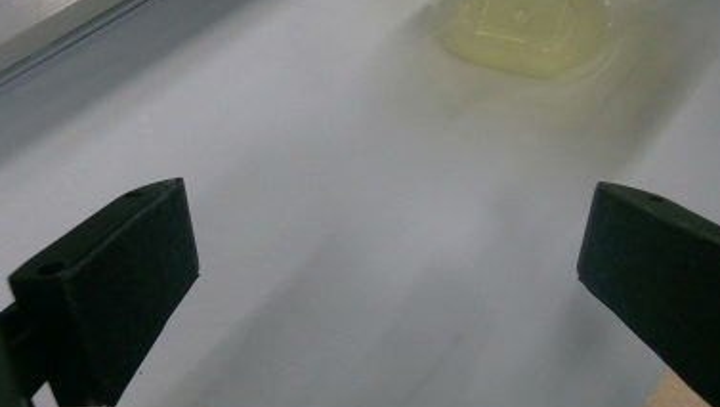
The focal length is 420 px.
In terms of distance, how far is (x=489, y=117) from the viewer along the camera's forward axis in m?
0.156

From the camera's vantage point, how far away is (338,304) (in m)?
0.124

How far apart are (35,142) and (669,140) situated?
23.8 centimetres

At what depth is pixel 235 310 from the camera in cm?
12.5

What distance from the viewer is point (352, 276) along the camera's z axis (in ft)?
0.421

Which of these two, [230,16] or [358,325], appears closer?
[358,325]

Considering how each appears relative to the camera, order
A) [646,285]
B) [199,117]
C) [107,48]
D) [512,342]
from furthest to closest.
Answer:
[107,48]
[199,117]
[512,342]
[646,285]

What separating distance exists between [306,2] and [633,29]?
0.467ft

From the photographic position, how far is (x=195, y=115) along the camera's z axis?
0.163 meters

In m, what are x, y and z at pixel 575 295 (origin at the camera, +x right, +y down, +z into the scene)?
(0.064, 0.027, 0.122)

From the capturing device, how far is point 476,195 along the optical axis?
0.140 metres

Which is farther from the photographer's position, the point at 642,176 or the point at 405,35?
the point at 405,35

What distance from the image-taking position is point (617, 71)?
0.163m

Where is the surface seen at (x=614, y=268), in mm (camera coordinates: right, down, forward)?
(50, 13, 81)

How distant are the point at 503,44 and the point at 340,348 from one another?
13.8 cm

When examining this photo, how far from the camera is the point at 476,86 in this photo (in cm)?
16.3

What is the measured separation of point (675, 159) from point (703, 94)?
3.6 centimetres

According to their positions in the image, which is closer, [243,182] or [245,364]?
[245,364]

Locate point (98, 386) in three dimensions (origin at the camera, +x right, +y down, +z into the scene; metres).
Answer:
(-0.040, 0.028, 0.063)

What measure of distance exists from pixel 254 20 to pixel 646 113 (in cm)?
16.6

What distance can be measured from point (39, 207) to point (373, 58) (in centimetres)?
13.8

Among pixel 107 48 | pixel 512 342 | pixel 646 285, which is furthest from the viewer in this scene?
pixel 107 48

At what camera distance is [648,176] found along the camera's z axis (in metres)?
0.140
